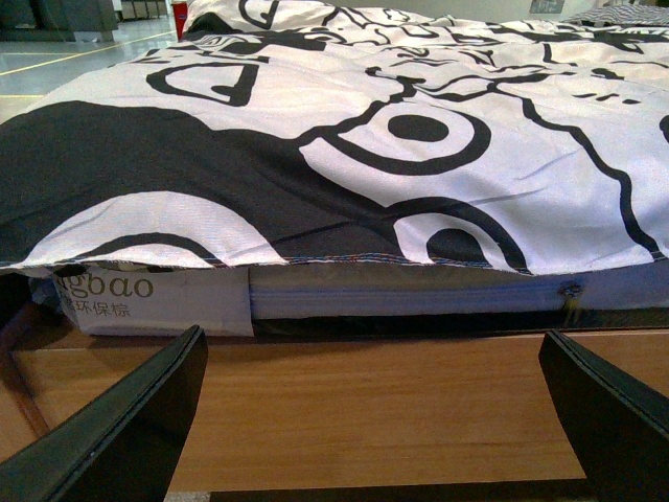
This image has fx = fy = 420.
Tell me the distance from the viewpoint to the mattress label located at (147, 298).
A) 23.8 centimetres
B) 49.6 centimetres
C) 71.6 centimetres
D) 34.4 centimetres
A
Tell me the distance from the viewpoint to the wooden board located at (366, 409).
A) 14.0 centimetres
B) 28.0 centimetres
B
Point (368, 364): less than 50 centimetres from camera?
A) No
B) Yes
B
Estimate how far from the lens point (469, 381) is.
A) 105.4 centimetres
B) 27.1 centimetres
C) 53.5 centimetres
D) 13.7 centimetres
B
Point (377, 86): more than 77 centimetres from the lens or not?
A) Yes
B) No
B
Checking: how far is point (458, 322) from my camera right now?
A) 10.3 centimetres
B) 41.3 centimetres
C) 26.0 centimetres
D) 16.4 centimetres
C
